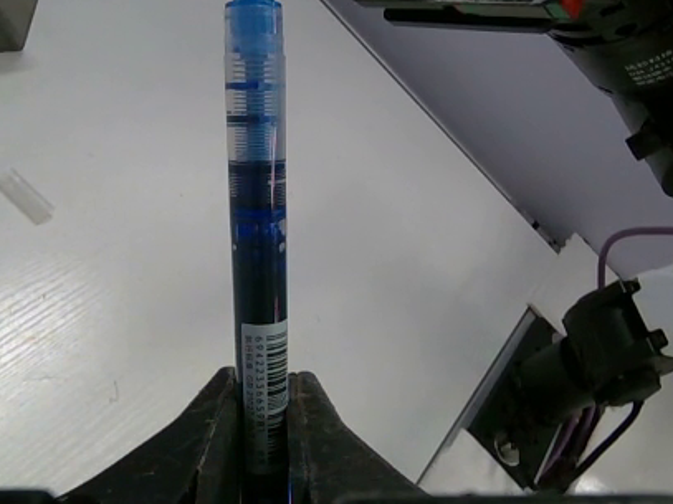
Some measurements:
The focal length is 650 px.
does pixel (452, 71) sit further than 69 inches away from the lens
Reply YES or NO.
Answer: NO
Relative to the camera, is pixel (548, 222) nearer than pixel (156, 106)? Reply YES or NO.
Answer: NO
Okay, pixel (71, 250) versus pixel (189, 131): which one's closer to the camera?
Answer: pixel (71, 250)
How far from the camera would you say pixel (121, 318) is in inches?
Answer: 16.5
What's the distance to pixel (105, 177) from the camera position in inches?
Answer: 18.7
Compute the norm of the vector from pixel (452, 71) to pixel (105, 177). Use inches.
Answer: 19.7
